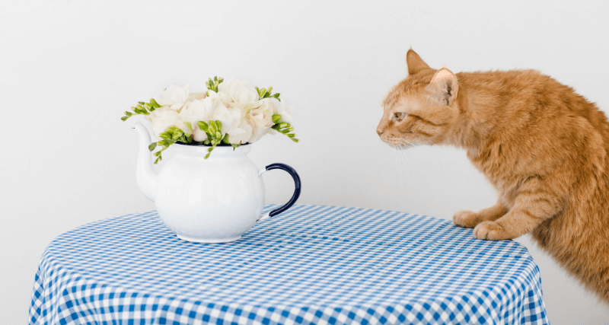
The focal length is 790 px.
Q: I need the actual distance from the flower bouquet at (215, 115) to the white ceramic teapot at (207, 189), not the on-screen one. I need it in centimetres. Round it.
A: 10
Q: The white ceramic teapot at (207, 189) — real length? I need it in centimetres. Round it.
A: 20
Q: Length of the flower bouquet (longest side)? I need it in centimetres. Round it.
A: 22
